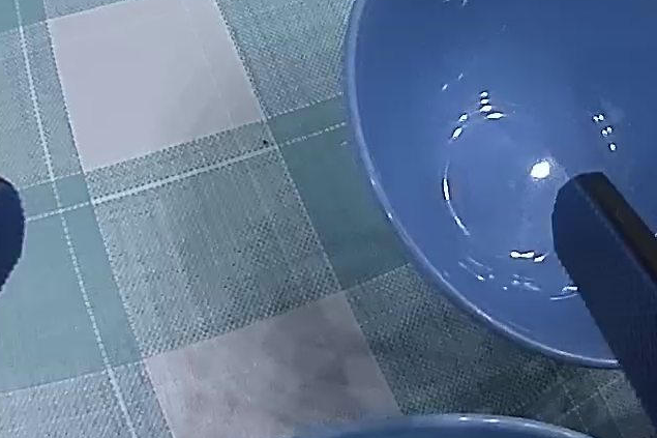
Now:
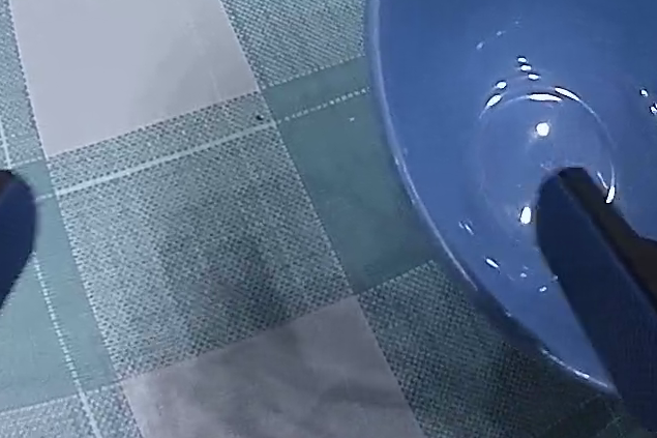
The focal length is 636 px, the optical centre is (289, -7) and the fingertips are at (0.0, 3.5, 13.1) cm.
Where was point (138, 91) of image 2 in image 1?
[162, 119]
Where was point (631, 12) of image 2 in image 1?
[585, 53]
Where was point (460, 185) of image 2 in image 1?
[431, 201]
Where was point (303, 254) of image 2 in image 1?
[300, 255]
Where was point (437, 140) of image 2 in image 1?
[409, 163]
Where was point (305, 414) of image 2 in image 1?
[299, 390]
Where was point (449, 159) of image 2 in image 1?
[420, 179]
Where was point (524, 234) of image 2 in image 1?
[492, 242]
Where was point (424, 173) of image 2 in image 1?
[397, 190]
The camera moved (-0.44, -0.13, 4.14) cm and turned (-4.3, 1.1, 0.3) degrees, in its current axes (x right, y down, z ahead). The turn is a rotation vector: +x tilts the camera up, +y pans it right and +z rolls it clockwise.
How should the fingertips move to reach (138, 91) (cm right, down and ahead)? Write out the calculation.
Same point in image 1: (162, 119)
Lens distortion: too large to triangulate
Depth ≈ 21.0 cm
Right of the camera = (x - centre x) * depth / focal length = (138 - 289) * 21.0 / 636 = -5.0 cm
Down from the camera = (y - centre y) * depth / focal length = (91 - (-7)) * 21.0 / 636 = 3.2 cm
Offset = (right, down, depth) - fingertips = (-5.0, 3.2, 21.0) - (0.0, 3.5, 13.1) = (-5.0, -0.3, 7.9) cm
Would closing now pinch that exact spot? no
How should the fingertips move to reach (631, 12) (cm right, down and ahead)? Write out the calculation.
Same point in image 1: (585, 53)
Lens distortion: too large to triangulate
Depth ≈ 20.0 cm
Right of the camera ≈ 12.0 cm
Down from the camera ≈ 0.7 cm
Offset = (right, down, depth) - fingertips = (12.0, 0.7, 20.0) - (0.0, 3.5, 13.1) = (12.0, -2.8, 6.9) cm
Would closing now pinch that exact spot? no
